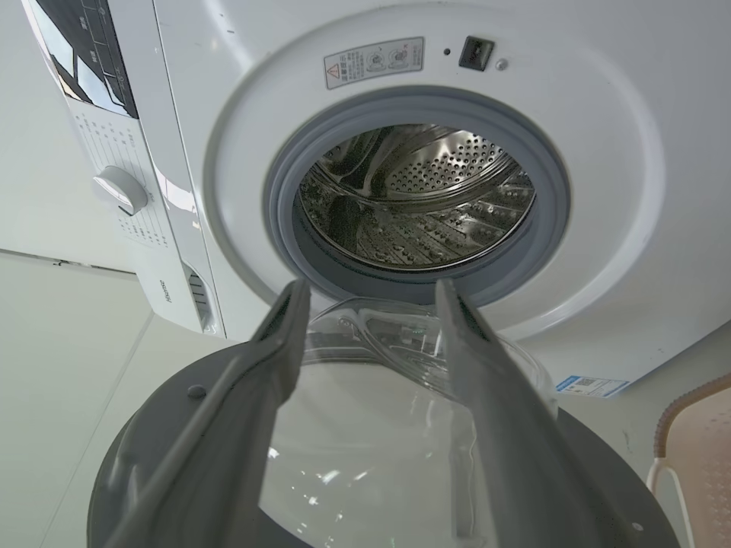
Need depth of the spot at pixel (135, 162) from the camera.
The camera depth at the spot at pixel (135, 162) is 39 centimetres.
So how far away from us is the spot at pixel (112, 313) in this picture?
By my estimate, the spot at pixel (112, 313) is 147 centimetres from the camera.
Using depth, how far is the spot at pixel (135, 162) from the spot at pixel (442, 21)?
Measured point to point, the spot at pixel (135, 162) and the spot at pixel (442, 21) are 33 centimetres apart.
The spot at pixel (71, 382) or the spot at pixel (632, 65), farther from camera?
When the spot at pixel (71, 382) and the spot at pixel (632, 65) are compared by camera distance, the farther is the spot at pixel (71, 382).
